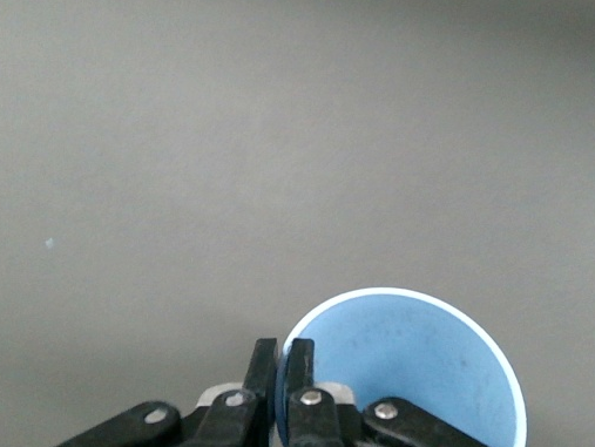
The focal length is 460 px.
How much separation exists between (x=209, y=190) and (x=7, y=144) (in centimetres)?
21.5

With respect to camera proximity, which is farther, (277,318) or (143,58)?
(143,58)

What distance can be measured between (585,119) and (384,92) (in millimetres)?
149

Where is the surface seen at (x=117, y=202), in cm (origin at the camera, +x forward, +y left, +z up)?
(39.8, 15.5, 1.8)

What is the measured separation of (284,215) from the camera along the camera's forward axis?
0.362 metres

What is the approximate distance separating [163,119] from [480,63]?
26.9cm

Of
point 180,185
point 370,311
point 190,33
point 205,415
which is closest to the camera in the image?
point 205,415

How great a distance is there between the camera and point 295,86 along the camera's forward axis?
0.380 meters

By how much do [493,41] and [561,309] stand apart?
208 mm

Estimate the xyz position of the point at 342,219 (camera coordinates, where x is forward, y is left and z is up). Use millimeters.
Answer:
(351, -35, 3)

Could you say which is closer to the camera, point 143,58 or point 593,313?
point 593,313

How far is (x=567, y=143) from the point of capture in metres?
0.322

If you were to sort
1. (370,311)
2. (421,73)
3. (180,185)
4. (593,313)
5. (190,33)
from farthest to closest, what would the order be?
(190,33) → (180,185) → (421,73) → (593,313) → (370,311)

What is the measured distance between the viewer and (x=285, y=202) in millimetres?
364

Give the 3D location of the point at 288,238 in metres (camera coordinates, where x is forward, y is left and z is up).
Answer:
(0.358, 0.007, -0.012)

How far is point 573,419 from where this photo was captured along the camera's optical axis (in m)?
0.292

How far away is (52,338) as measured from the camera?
0.389 meters

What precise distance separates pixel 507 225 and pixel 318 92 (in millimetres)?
181

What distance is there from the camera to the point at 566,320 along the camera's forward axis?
0.993ft

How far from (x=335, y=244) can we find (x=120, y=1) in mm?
317

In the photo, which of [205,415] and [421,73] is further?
[421,73]

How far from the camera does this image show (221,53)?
40.2 cm

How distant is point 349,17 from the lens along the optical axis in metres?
0.379
